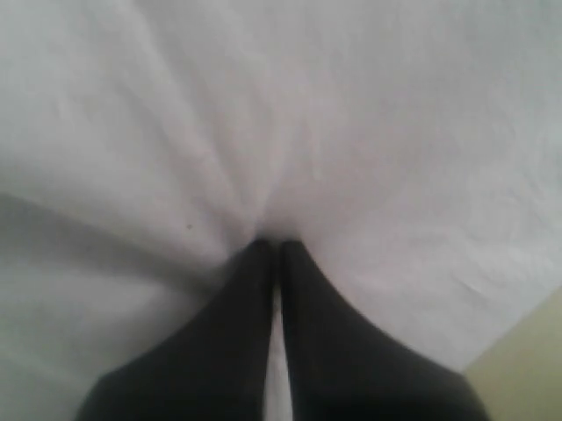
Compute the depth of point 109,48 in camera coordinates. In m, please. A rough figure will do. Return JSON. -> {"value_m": 0.10}
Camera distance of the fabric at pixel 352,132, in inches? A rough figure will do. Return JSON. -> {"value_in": 5}
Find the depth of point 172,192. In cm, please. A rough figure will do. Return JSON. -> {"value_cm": 11}
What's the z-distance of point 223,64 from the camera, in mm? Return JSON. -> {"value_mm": 107}
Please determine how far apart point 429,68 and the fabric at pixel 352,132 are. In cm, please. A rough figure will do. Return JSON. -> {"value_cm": 3}
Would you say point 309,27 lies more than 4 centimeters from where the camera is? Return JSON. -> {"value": true}
